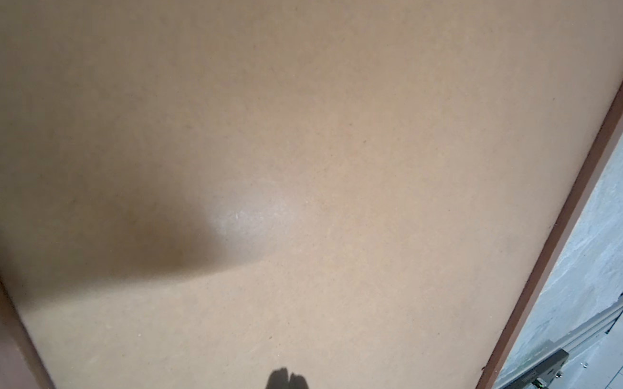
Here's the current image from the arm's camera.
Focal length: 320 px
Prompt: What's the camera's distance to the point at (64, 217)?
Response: The point at (64, 217) sits 2.9 inches from the camera.

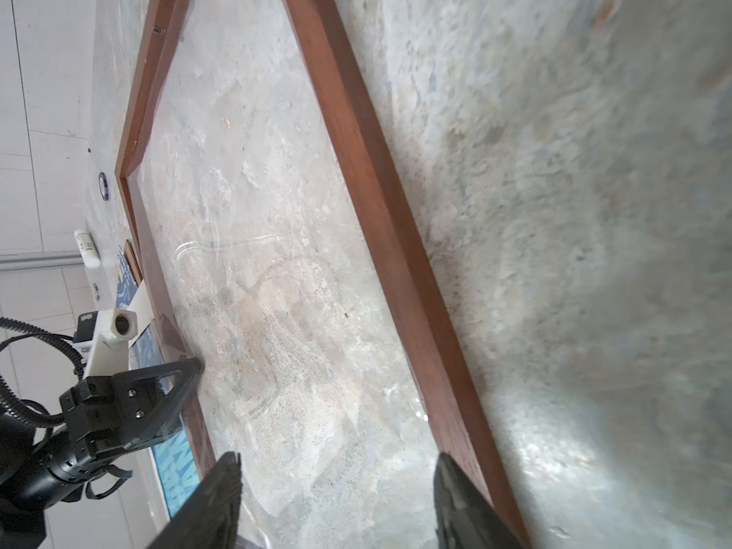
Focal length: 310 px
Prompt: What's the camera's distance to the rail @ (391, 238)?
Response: The rail @ (391, 238) sits 4.9 inches from the camera.

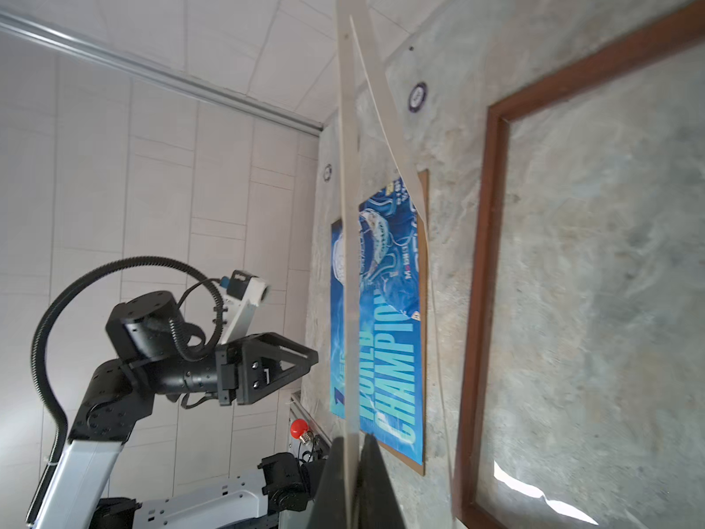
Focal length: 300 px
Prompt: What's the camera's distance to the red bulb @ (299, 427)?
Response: The red bulb @ (299, 427) sits 28.1 inches from the camera.

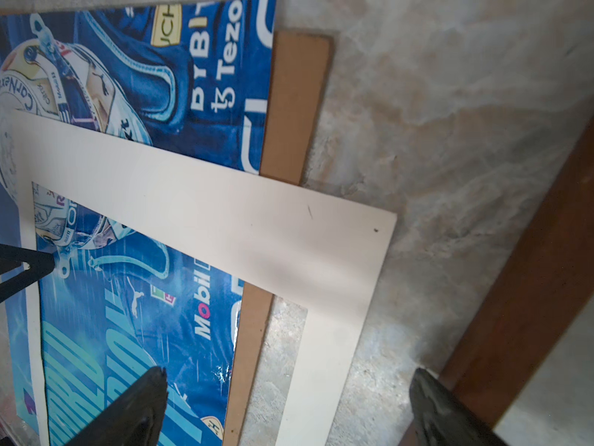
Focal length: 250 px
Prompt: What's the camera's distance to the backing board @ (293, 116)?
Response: The backing board @ (293, 116) sits 4.4 inches from the camera.

